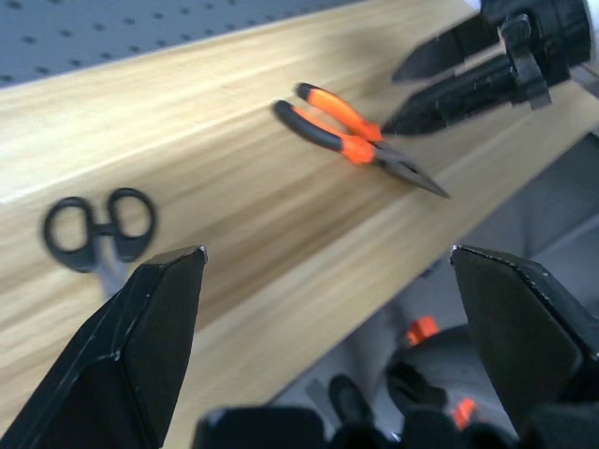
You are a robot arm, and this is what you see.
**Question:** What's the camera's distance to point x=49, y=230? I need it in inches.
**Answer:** 8.6

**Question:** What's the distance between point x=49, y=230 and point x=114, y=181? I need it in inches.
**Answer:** 1.9

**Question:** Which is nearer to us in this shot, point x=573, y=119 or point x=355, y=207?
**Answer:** point x=355, y=207

